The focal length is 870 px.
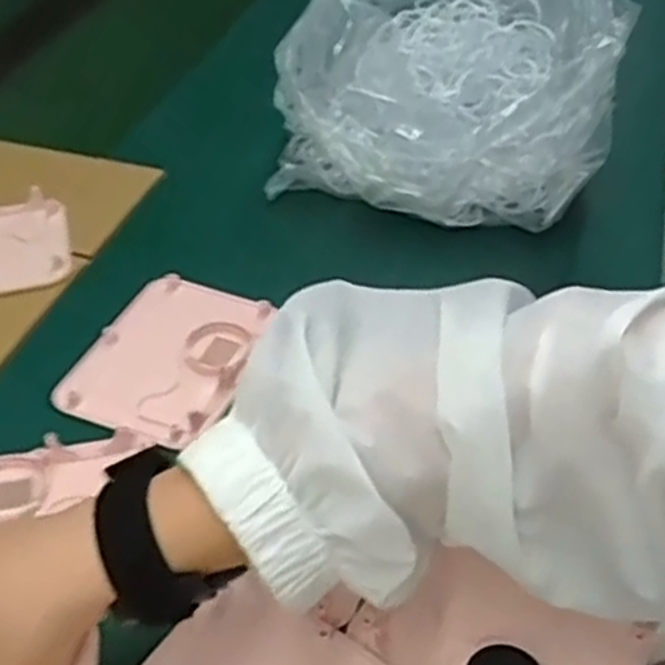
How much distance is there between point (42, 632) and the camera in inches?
12.62

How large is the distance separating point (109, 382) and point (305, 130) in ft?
0.723

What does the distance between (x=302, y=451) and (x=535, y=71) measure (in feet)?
1.469

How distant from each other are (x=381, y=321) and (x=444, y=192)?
0.811 ft

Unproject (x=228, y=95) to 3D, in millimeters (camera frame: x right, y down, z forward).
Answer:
(-170, -392, 1454)

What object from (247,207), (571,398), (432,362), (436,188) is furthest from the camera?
(247,207)

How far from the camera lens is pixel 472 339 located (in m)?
0.332

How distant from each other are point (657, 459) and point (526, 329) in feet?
0.232

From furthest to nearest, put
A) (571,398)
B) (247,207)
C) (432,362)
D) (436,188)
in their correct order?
1. (247,207)
2. (436,188)
3. (432,362)
4. (571,398)

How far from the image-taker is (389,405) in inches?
12.15

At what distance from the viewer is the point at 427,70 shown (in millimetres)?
625

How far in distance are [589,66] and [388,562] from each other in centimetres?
42.3

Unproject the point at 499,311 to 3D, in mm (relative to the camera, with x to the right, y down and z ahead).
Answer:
(68, -8, 349)

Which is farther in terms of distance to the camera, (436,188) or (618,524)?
(436,188)

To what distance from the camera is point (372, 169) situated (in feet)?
1.966

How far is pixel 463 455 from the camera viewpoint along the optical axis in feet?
0.993

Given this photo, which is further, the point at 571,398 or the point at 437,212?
the point at 437,212

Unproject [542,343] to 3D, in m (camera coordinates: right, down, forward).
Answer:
(0.075, 0.004, 0.307)

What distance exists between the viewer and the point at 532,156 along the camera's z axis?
0.605m

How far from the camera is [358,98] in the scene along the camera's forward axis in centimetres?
60.3

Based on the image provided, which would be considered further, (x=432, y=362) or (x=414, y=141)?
(x=414, y=141)

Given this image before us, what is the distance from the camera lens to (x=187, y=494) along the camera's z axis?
12.60 inches
